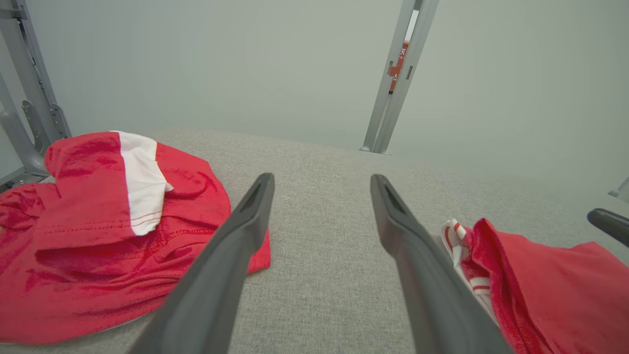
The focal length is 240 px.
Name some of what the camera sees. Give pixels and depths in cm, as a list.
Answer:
- folded garment (550, 285): 19.7 cm

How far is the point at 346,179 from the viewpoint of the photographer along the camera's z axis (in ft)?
1.15

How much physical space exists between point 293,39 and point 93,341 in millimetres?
672

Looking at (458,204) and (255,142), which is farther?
(255,142)

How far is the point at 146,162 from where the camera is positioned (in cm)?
27.4

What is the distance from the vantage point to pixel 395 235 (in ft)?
0.26

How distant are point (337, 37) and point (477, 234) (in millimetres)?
583

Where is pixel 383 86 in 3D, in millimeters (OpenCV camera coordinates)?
(199, -239, 692)

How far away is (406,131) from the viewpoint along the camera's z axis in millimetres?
754

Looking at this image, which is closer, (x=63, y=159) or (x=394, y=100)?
(x=63, y=159)

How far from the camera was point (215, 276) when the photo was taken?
0.06m

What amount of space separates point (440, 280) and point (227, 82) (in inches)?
29.43

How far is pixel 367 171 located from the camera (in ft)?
1.26

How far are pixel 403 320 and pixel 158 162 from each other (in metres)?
0.30

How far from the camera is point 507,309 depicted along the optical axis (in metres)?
0.19

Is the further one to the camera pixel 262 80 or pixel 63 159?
pixel 262 80

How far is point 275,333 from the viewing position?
17.5cm

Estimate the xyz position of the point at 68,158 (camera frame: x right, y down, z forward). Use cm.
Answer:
(-25.2, -1.1, 23.6)
